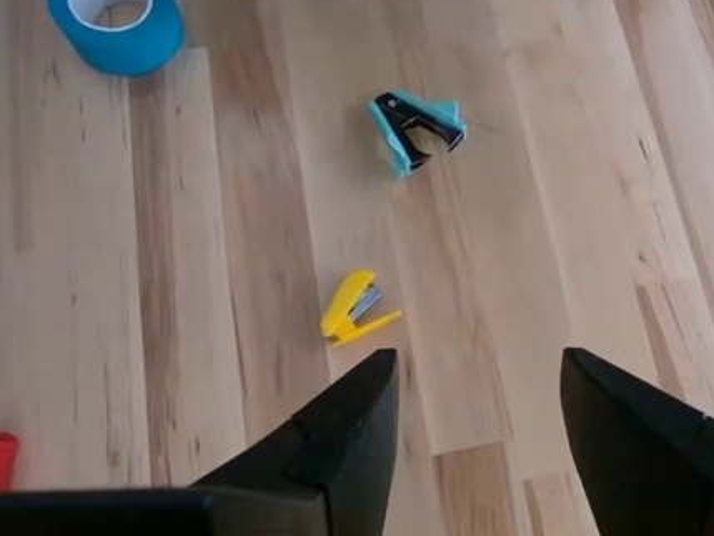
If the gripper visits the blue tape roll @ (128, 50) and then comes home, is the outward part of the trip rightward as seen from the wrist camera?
no
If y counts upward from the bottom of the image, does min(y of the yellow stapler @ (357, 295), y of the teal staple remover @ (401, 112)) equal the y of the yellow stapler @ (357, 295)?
yes
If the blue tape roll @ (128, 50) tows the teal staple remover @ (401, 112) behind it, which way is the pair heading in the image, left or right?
left
